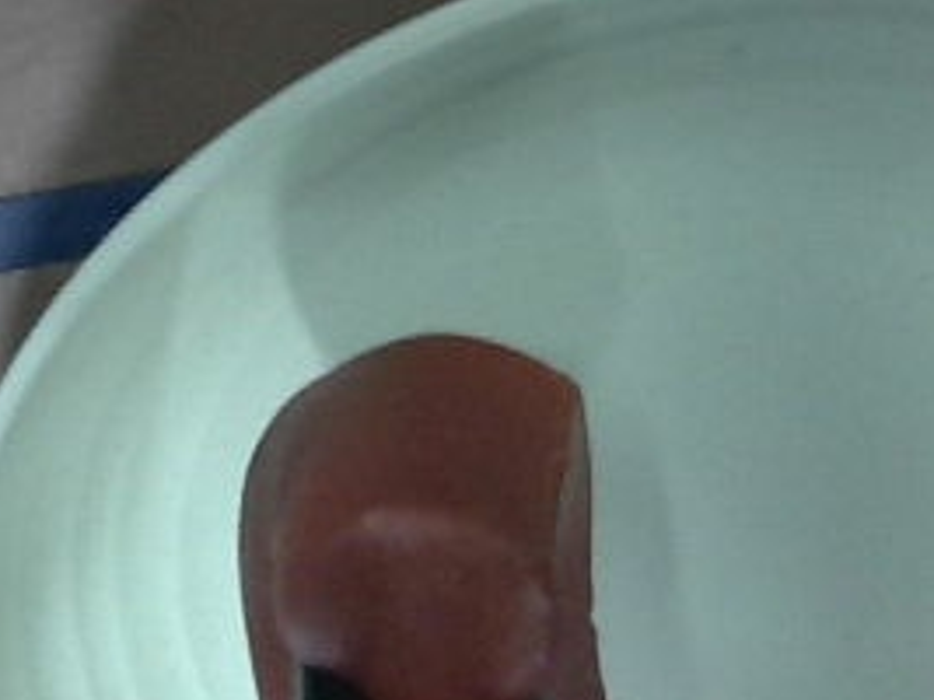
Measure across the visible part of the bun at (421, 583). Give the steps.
Physical span ~ 3.3 cm
Edges: (247, 606), (590, 562)
Apparent span = sqrt((590 - 247)**2 + (606 - 562)**2) = 346 px
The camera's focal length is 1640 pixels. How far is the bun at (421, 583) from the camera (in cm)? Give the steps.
Distance from the camera = focal length * physical span / apparent span = 1640 * 3.3 / 346 = 15.6 cm
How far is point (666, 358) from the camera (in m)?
0.215
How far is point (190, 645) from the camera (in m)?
0.233
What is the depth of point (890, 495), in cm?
22.3
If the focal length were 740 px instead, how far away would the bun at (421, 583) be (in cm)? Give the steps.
Distance from the camera = focal length * physical span / apparent span = 740 * 3.3 / 346 = 7.1 cm
